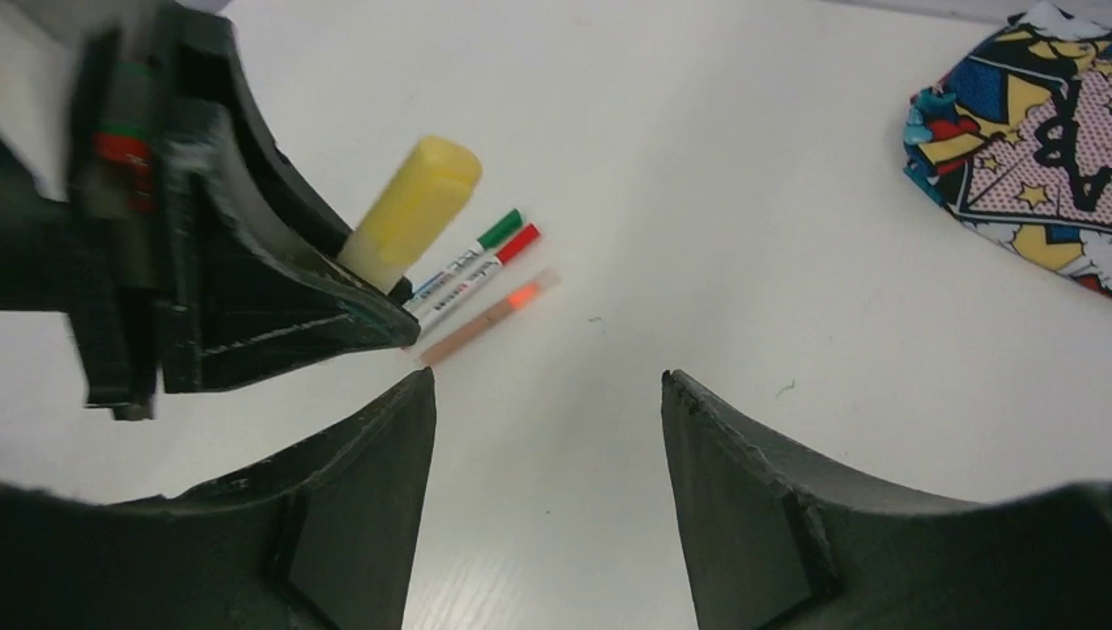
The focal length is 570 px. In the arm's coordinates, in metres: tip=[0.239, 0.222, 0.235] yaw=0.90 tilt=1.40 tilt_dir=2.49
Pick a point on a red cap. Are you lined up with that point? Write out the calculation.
Red cap: pixel (530, 232)
Where the gripper would land if lowered straight down: (610, 524)
Error right in the image ≈ -0.051 m
Error up in the image ≈ 0.217 m
Image right, in the arm's axes = (cos(yaw), sin(yaw)) = (cos(0.90), sin(0.90)) = (0.622, 0.783)
Image up, in the arm's axes = (-sin(yaw), cos(yaw)) = (-0.783, 0.622)
Move = error right · image right + error up · image up = -0.051 · (0.622, 0.783) + 0.217 · (-0.783, 0.622) = (-0.202, 0.095) m
Goal = tip + move = (0.239, 0.222) + (-0.202, 0.095) = (0.037, 0.317) m
Length of the move = √((-0.202)² + 0.095²) = 0.223 m
Lined up (within 0.02 m)? 0.223 ≥ 0.02, so no
